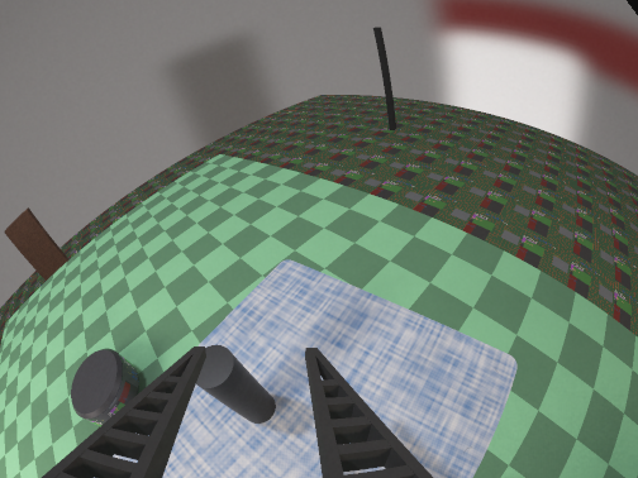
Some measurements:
Is the cylinder seen at (234,386) at a distance of less than 0.12 metres from the tips of the gripper fingers?
Answer: Yes.
Move the jaws to point at the can seen at (103,386): how far each way?
Answer: Shift it 0.164 metres left and 0.101 metres down.
Robot, how far up or down in your own frame do you need to shift to line up with the point at (66,371)?
Answer: Just 0.147 metres down.
how far left or right do the fingers have to go to be in line with the point at (443,347)
Answer: Maybe 0.147 metres right.
